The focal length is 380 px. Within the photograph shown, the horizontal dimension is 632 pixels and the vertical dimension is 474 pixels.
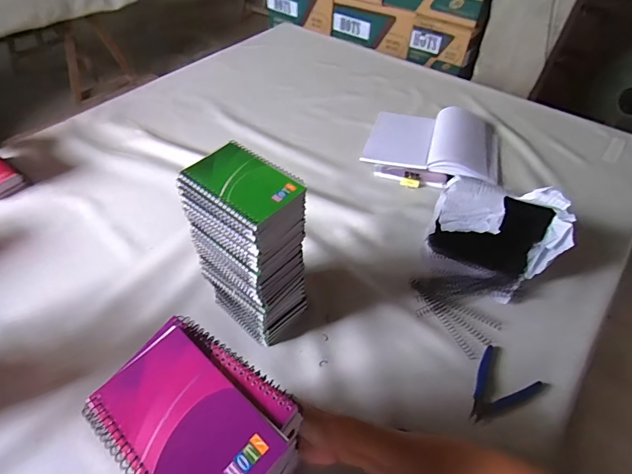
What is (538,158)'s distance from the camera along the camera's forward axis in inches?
36.40

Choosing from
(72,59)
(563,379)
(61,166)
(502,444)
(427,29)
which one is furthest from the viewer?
(72,59)

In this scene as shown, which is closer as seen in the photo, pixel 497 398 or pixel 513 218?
pixel 497 398

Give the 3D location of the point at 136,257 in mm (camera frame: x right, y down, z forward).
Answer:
(-339, 39, 701)

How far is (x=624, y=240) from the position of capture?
31.94 inches

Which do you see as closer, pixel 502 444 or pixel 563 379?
pixel 502 444

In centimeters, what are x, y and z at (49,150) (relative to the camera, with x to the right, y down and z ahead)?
(-62.5, -20.2, 87.1)

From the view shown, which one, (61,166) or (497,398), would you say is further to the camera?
(61,166)

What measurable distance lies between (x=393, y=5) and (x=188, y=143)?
1.188 meters

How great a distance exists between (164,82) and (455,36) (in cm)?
113.4

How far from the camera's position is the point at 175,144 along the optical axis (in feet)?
3.036

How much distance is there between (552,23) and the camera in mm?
1379

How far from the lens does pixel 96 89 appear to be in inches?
86.44

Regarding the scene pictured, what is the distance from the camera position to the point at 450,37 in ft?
5.155

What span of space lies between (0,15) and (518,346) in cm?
227.9

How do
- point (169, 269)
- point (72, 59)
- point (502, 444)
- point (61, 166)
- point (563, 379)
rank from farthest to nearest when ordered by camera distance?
point (72, 59)
point (61, 166)
point (169, 269)
point (563, 379)
point (502, 444)

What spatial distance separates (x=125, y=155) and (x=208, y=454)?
31.91 inches

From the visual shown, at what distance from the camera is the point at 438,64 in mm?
1652

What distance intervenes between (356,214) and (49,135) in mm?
771

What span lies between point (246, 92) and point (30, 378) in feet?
2.866

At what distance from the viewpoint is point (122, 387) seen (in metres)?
0.278

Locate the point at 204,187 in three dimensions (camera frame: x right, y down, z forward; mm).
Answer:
(-127, -56, 428)

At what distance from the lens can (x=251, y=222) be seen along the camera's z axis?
39.7cm
